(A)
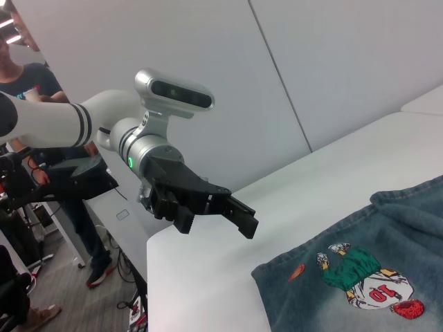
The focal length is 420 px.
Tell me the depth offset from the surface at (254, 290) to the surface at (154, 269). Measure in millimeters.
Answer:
About 187 millimetres
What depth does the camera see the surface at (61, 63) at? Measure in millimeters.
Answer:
About 778 millimetres
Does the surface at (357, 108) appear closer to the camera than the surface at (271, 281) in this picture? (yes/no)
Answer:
No
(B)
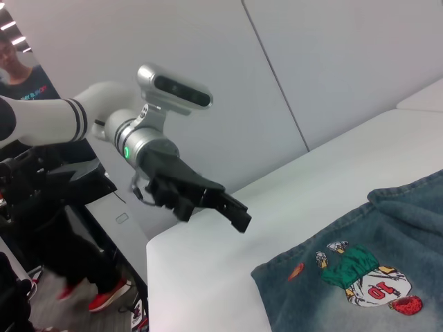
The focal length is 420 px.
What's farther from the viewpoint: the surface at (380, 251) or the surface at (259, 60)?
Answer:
The surface at (259, 60)
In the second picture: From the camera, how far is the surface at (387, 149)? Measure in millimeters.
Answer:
About 720 millimetres
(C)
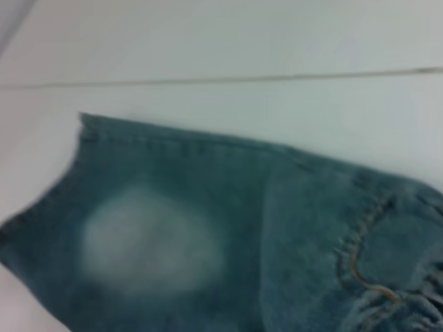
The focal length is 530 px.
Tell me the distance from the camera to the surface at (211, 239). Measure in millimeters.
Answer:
About 430 millimetres
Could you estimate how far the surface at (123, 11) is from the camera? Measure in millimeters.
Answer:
About 746 millimetres
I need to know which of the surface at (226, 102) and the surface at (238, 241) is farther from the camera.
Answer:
The surface at (226, 102)
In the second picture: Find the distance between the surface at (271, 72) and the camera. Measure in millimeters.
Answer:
About 863 millimetres
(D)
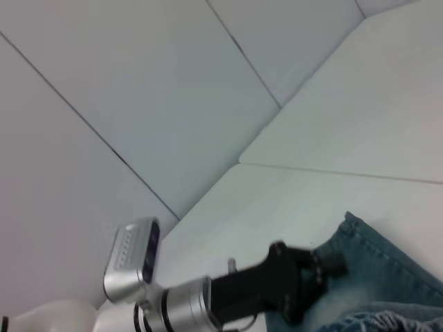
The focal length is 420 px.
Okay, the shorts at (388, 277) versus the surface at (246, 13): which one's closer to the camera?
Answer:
The shorts at (388, 277)
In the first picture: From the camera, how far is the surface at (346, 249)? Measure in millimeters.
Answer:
About 502 millimetres
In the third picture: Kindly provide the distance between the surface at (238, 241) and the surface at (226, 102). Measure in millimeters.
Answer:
About 154 millimetres
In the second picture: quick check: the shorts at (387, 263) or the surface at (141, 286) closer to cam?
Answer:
The shorts at (387, 263)
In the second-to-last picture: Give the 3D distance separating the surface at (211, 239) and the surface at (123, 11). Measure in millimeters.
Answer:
About 439 millimetres
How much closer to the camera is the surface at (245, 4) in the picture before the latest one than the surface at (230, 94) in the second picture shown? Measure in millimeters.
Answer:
276 millimetres
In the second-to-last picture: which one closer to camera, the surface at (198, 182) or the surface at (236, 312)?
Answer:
The surface at (236, 312)
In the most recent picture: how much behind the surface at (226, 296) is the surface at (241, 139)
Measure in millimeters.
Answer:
About 594 millimetres
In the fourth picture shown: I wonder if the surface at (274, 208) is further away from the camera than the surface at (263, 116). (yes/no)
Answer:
No
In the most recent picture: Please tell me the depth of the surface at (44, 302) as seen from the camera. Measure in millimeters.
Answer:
About 858 millimetres
